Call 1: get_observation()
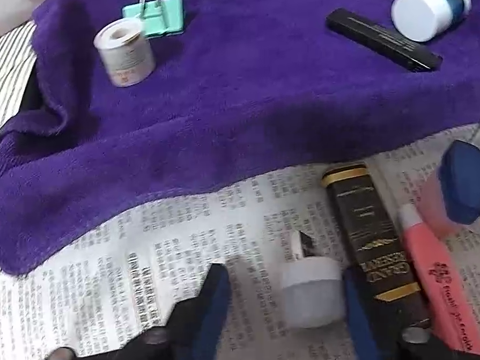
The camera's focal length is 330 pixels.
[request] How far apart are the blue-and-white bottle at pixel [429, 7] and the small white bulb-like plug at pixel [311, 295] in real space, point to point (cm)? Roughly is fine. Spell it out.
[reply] Nineteen centimetres.
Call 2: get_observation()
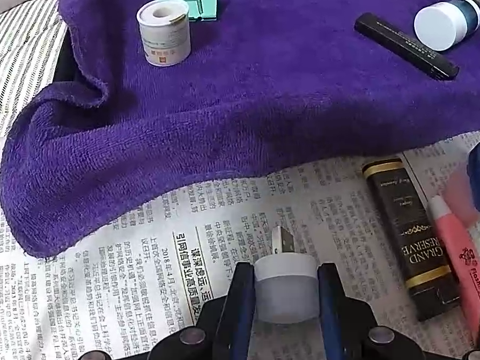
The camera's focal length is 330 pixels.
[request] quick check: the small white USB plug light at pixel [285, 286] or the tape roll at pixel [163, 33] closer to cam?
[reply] The small white USB plug light.
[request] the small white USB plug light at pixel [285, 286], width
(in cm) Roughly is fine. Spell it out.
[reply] Two centimetres.
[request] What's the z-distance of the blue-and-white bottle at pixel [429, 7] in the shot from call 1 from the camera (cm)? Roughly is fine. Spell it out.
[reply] Eighteen centimetres.
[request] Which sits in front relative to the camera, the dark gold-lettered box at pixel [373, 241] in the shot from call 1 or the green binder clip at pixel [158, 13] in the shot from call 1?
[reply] The dark gold-lettered box.
